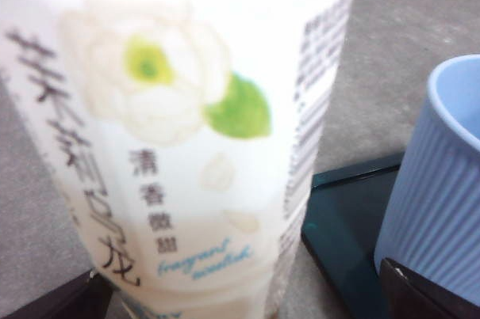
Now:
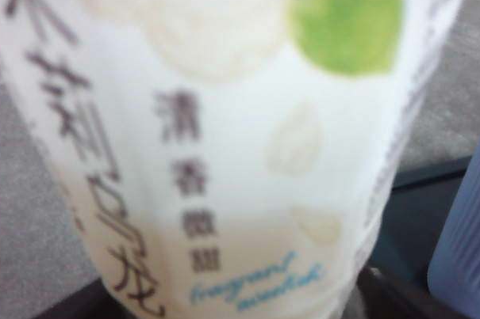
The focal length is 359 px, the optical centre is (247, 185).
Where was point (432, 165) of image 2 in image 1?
[387, 156]
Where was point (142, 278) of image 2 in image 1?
[123, 258]
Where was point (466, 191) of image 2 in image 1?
[397, 183]
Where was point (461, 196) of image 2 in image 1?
[395, 187]
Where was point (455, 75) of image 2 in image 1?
[416, 70]
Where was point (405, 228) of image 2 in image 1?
[359, 213]
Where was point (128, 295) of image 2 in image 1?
[113, 271]
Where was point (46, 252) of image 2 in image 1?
[37, 238]
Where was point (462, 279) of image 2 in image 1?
[397, 256]
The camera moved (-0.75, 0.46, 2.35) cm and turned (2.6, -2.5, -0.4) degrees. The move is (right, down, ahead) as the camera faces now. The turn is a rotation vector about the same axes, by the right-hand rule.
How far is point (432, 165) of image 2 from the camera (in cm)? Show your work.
Same point in image 1: (387, 156)
Lens distortion: small
With the camera's turn undone = (387, 156) rotated by (-2.6, 2.5, 0.4) degrees = (405, 173)
Shift in x = 405 - 432 = -27 px
Pixels from centre = 405 - 247 = 158 px
Depth = (focal length * move right - pixels from centre * move ahead) / shift = (359 * (-0.75) - 158 * 2.35) / (-27) = (-269.25 - 371.3) / (-27) = -640.55 / (-27) = 23.7 cm
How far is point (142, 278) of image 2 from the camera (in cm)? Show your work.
Same point in image 1: (123, 258)
Lens distortion: small
With the camera's turn undone = (123, 258) rotated by (-2.6, 2.5, 0.4) degrees = (139, 273)
Shift in y = 273 - 278 = -5 px, too small to triangulate
Depth ~ 5.8 cm
